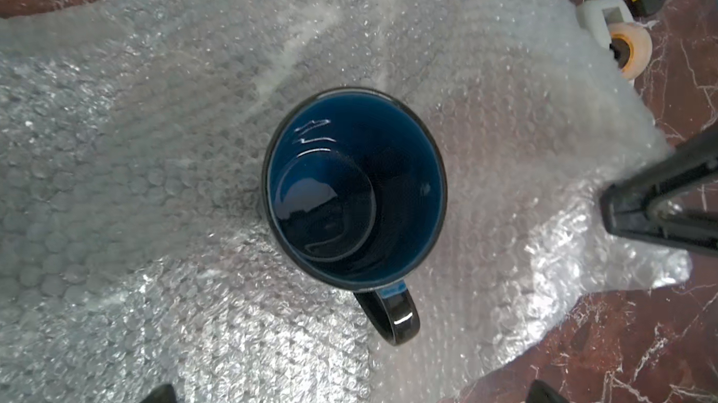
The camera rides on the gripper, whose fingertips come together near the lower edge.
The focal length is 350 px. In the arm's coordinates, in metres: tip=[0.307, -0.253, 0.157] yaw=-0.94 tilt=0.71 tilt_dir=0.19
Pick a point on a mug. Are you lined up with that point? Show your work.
Mug: at (356, 191)
Going straight down, the gripper lands at: (277, 319)
Error right in the picture ~ 0.051 m
Error up in the picture ~ 0.079 m
Picture right, in the arm's axes = (cos(yaw), sin(yaw)) = (cos(-0.94), sin(-0.94)) = (0.590, -0.808)
Picture up, in the arm's axes = (-sin(yaw), cos(yaw)) = (0.808, 0.590)
Move = error right * picture right + error up * picture up = 0.051 * (0.590, -0.808) + 0.079 * (0.808, 0.590) = (0.094, 0.005) m
Goal = tip + move = (0.307, -0.253) + (0.094, 0.005) = (0.401, -0.248) m
Distance to move = sqrt(0.094**2 + 0.005**2) = 0.094 m
Lined up (within 0.02 m)? 0.094 >= 0.02, so no
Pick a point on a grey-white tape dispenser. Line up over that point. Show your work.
Grey-white tape dispenser: at (610, 35)
Going straight down, the gripper lands at: (277, 319)
Error right in the picture ~ 0.258 m
Error up in the picture ~ 0.206 m
Picture right, in the arm's axes = (cos(yaw), sin(yaw)) = (cos(-0.94), sin(-0.94)) = (0.590, -0.808)
Picture up, in the arm's axes = (-sin(yaw), cos(yaw)) = (0.808, 0.590)
Move = error right * picture right + error up * picture up = 0.258 * (0.590, -0.808) + 0.206 * (0.808, 0.590) = (0.319, -0.087) m
Goal = tip + move = (0.307, -0.253) + (0.319, -0.087) = (0.626, -0.340) m
Distance to move = sqrt(0.319**2 + (-0.087)**2) = 0.331 m
Lined up to begin with (within 0.02 m)? 0.331 >= 0.02, so no
